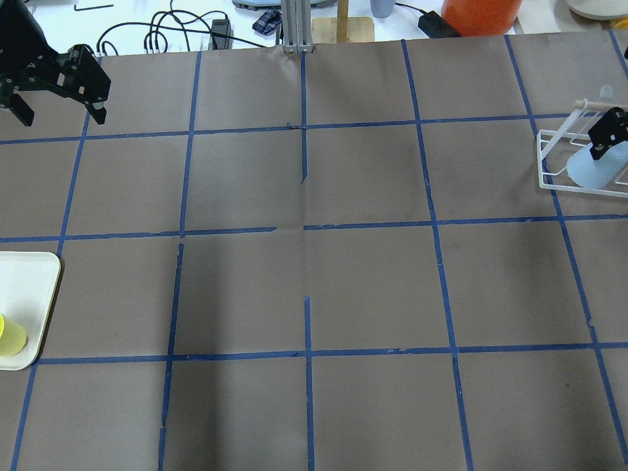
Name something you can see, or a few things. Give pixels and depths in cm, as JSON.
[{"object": "beige plate", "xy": [591, 9], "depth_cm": 114.0}, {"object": "blue cup on desk", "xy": [380, 8], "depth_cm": 117.8}, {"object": "aluminium frame post", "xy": [296, 14], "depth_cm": 97.2}, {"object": "orange bucket with lid", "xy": [470, 18], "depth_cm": 109.9}, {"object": "cream plastic tray", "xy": [20, 285], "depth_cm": 86.4}, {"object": "black power adapter", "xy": [221, 37], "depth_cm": 117.7}]
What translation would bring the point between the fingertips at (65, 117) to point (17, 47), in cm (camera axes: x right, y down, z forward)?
2.2, -3.2, -13.2
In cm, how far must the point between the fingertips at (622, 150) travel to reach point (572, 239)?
19.1
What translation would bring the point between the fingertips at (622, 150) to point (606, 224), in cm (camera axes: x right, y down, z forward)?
6.9, 11.3, 13.9
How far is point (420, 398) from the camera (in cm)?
74.7
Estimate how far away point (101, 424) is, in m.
0.75
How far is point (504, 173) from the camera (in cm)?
90.7
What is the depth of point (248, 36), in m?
1.22
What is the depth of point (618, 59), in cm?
100.8
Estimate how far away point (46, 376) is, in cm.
79.6
